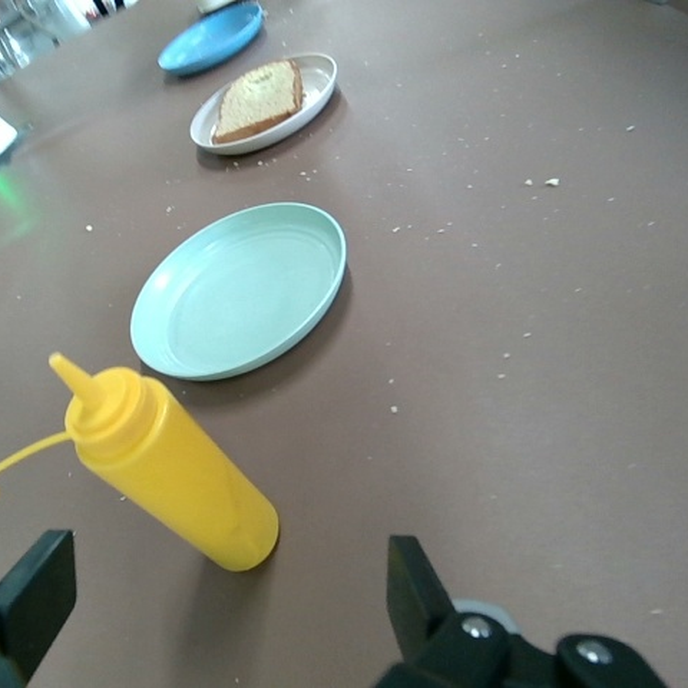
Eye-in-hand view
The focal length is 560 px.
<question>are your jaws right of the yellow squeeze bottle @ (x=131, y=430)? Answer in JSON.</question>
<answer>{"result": true}</answer>
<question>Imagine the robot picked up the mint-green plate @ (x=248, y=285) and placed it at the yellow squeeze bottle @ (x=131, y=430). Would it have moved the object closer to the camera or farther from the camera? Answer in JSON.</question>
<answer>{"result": "closer"}</answer>
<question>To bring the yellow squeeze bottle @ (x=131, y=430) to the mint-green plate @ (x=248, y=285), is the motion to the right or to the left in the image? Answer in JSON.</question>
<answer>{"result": "right"}</answer>
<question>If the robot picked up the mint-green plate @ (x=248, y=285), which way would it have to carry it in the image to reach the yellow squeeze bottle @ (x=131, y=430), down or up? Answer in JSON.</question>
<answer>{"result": "down"}</answer>
